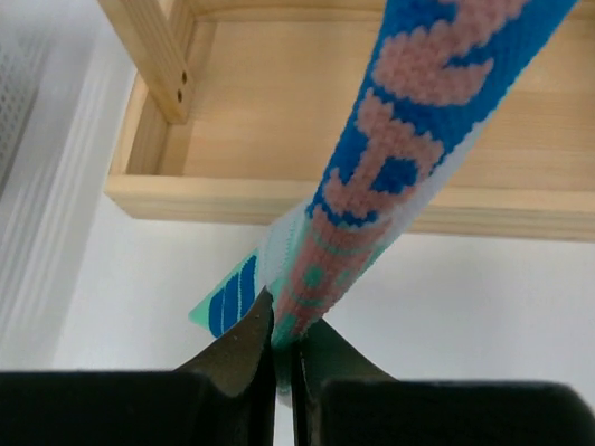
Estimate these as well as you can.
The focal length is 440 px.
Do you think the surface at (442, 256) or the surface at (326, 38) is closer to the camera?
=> surface at (442, 256)
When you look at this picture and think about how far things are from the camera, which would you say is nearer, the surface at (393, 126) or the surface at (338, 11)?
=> surface at (393, 126)
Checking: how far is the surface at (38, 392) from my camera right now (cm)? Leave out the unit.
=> 3.3
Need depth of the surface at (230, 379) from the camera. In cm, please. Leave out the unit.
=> 7.1
